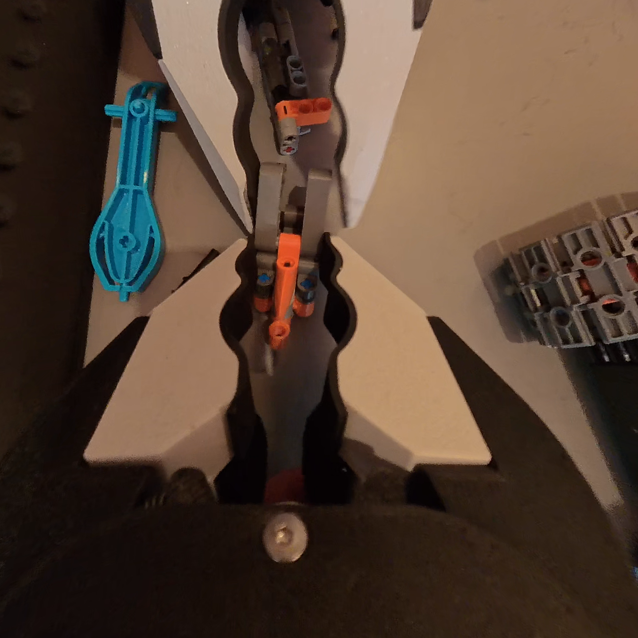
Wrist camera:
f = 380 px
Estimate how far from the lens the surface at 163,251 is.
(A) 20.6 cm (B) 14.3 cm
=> (B) 14.3 cm
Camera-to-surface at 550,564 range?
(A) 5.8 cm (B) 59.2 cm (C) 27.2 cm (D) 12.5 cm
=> (A) 5.8 cm
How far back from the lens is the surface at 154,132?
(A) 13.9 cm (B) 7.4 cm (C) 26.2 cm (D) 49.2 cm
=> (A) 13.9 cm
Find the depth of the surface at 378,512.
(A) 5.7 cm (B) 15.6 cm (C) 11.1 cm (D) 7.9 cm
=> (A) 5.7 cm
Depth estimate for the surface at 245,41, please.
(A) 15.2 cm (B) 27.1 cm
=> (A) 15.2 cm
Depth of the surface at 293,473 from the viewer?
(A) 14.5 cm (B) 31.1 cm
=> (A) 14.5 cm
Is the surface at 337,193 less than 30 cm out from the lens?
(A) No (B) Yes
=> (B) Yes
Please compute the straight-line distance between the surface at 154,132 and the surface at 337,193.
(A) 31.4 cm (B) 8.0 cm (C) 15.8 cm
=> (B) 8.0 cm
